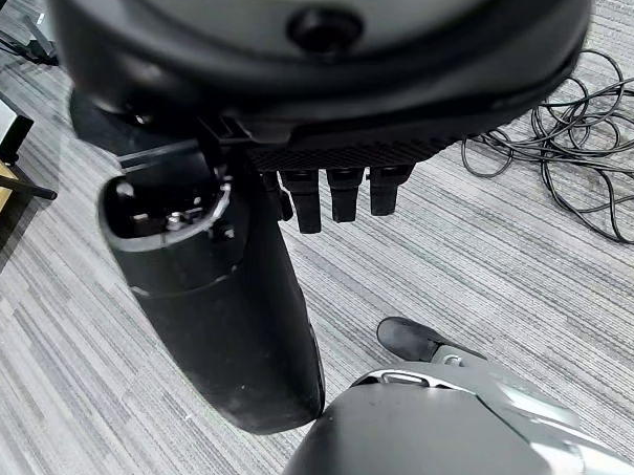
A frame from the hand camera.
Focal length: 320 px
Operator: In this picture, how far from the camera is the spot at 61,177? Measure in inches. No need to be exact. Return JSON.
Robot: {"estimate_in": 40}
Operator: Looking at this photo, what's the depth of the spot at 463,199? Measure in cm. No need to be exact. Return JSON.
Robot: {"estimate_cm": 62}
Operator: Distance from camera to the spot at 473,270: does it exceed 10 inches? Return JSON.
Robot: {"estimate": true}
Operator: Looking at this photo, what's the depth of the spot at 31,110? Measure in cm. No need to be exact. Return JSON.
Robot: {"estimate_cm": 116}
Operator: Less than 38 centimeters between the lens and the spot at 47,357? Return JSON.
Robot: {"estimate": false}
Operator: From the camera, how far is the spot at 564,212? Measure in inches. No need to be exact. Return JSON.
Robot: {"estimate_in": 23}
